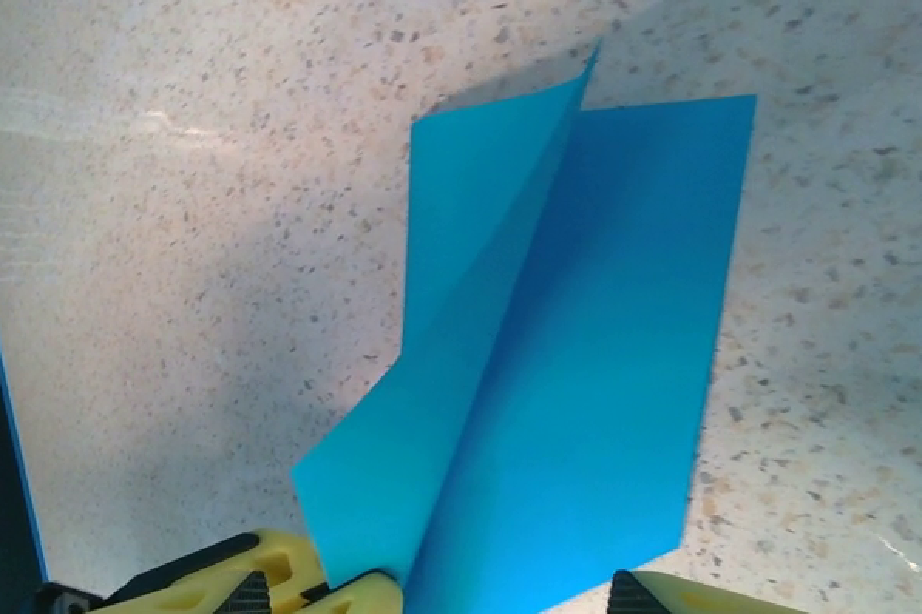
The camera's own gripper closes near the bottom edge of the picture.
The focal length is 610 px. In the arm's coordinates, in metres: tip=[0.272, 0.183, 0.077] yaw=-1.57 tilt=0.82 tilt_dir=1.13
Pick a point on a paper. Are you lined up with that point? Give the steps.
Paper: at (511, 466)
Going straight down, the gripper lands at: (642, 492)
Gap right in the picture ≈ -0.036 m
Gap up in the picture ≈ 0.000 m
Picture right, in the arm's axes = (cos(yaw), sin(yaw)) = (cos(-1.57), sin(-1.57)) = (0.001, -1.000)
Picture up, in the arm's axes = (-sin(yaw), cos(yaw)) = (1.000, 0.001)
Move = gap right × picture right + gap up × picture up = -0.036 × (0.001, -1.000) + 0.000 × (1.000, 0.001) = (0.000, 0.036) m
New position = tip + move = (0.272, 0.183) + (0.000, 0.036) = (0.272, 0.219) m
Length of the move = √(0.000² + 0.036²) = 0.036 m
Lined up (within 0.02 m)? 0.036 ≥ 0.02, so no
